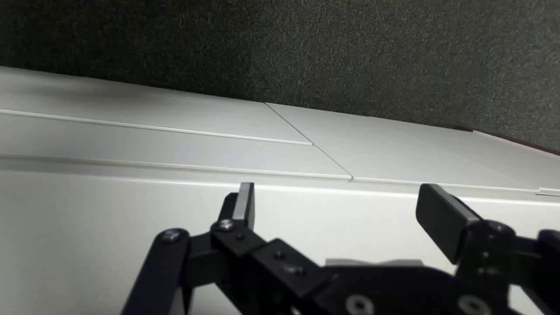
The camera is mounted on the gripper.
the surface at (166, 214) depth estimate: 370mm
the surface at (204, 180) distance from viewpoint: 375mm
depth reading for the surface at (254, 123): 769mm
